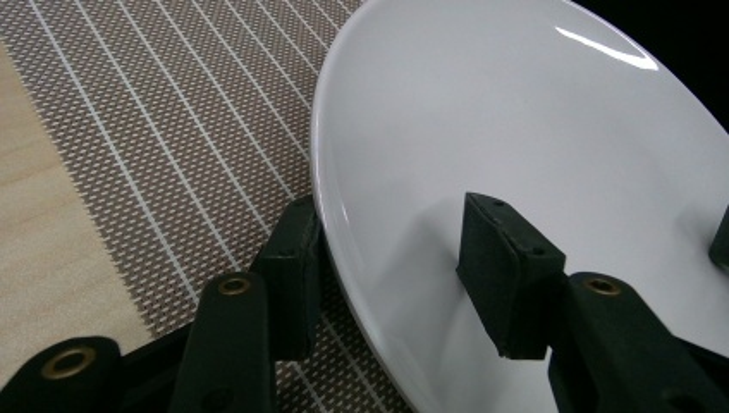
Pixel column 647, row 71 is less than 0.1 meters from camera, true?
no
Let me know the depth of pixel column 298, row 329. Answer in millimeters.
72 millimeters
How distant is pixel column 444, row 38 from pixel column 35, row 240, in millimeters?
159 millimeters
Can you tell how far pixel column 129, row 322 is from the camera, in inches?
3.6 inches
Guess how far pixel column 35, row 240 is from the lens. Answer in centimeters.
9.4 centimeters
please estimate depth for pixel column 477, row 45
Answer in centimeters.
16.7 centimeters
